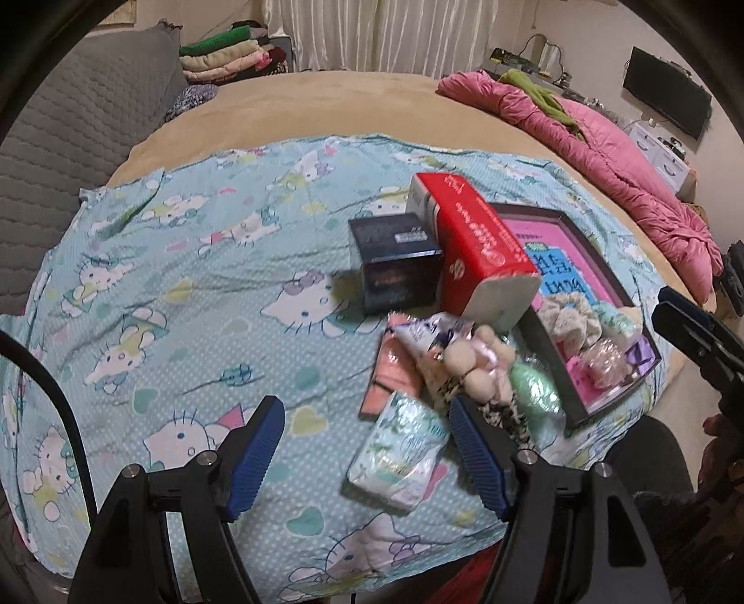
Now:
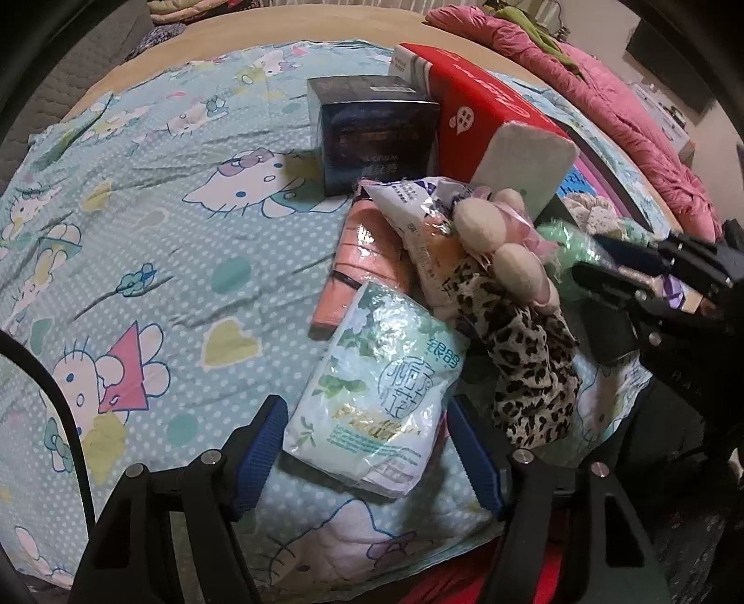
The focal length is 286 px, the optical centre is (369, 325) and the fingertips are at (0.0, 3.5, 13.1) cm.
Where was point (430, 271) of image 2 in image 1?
[431, 381]
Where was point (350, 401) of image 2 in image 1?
[385, 456]
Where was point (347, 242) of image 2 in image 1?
[382, 361]
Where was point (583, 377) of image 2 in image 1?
[541, 440]
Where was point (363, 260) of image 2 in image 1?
[392, 373]
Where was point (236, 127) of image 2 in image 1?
[290, 245]
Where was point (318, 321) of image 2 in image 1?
[364, 410]
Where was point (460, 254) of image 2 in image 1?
[448, 373]
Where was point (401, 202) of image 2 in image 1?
[414, 340]
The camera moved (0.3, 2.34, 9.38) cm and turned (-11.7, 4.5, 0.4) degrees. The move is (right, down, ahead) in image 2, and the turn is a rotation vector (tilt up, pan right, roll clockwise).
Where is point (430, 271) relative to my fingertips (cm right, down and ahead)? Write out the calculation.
Match in image 1: (431, 381)
Lens distortion: too large to triangulate
Depth by eye ≈ 12.6 cm
Right of the camera = (x - centre x) · depth / focal length = (430 - 369) · 12.6 / 286 = 2.7 cm
Down from the camera = (y - centre y) · depth / focal length = (271 - 325) · 12.6 / 286 = -2.4 cm
Offset = (right, down, depth) - fingertips = (2.7, -2.4, 12.6) - (0.0, 3.5, 13.1) = (2.7, -5.9, -0.5) cm
Between the fingers? no
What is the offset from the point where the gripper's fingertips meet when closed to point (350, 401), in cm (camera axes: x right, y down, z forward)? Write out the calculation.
Match in image 1: (385, 456)
Lens distortion: too large to triangulate
Depth by eye ≈ 9.5 cm
Right of the camera = (x - centre x) · depth / focal length = (350 - 369) · 9.5 / 286 = -0.6 cm
Down from the camera = (y - centre y) · depth / focal length = (401 - 325) · 9.5 / 286 = 2.5 cm
Offset = (right, down, depth) - fingertips = (-0.6, 2.5, 9.5) - (0.0, 3.5, 13.1) = (-0.6, -1.0, -3.6) cm
Between the fingers? maybe
